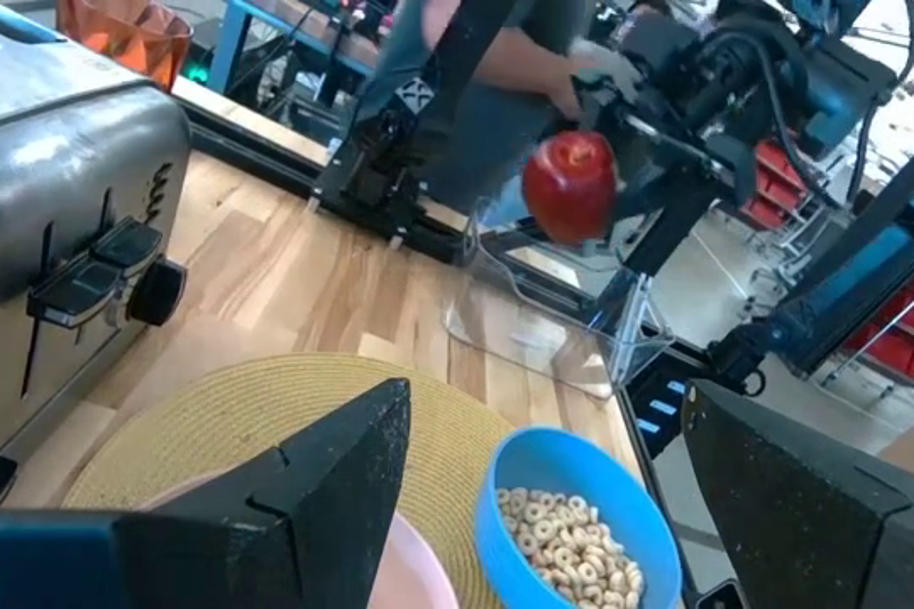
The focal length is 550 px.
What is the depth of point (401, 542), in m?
0.344
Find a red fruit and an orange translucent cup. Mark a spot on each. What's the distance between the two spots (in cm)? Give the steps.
Red fruit: pixel (571, 180), depth ≈ 39.6 cm
Orange translucent cup: pixel (131, 31), depth ≈ 43.6 cm
Difference in the image plane ≈ 37.2 cm
Depth difference = 43.6 - 39.6 = 4.0 cm
Total distance = √(difference in the image plane² + depth difference²) = √(37.2² + 4.0²) = 37.4 cm
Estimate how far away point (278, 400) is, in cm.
40.8
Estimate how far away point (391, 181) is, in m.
0.670
